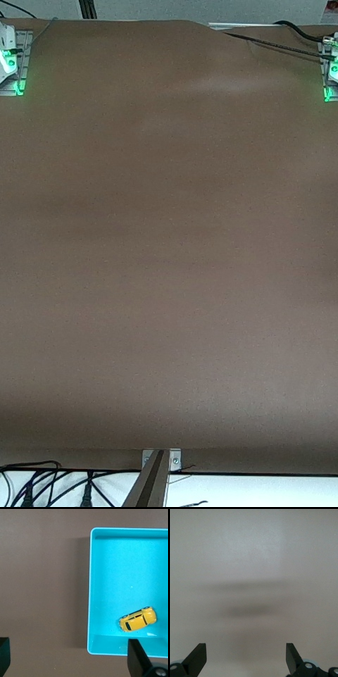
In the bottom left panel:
To point the jaws dead-on at the bin near (x=140, y=534), how much should they move horizontally and vertically in the tool frame? Roughly is fine.
Right 17 centimetres, then up 11 centimetres

do i go right to grab the car near (x=138, y=619)? (yes/no)
Yes

What depth would a depth sensor at the camera report for the bin near (x=140, y=534)? Roughly is fine.
~55 centimetres

What's the approach distance from the fingertips to the car near (x=138, y=619)? Roughly is fine.
~39 centimetres

